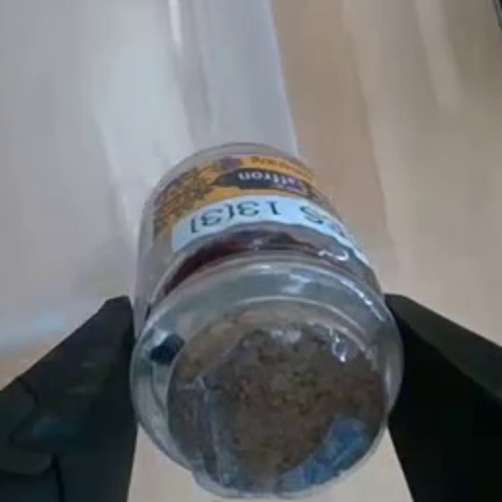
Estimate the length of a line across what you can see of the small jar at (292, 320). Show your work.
True size ≈ 3.3 cm
Edges: (137, 320), (391, 320)
Apparent size = 391 - 137 = 254 px
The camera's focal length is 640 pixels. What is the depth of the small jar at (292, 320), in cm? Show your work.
Depth = focal length * true size / apparent size = 640 * 3.3 / 254 = 8.3 cm
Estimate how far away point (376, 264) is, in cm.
27.2
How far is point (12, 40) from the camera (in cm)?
26.9
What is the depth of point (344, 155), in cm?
27.6
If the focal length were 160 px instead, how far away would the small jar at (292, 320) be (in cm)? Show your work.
Depth = focal length * true size / apparent size = 160 * 3.3 / 254 = 2.1 cm
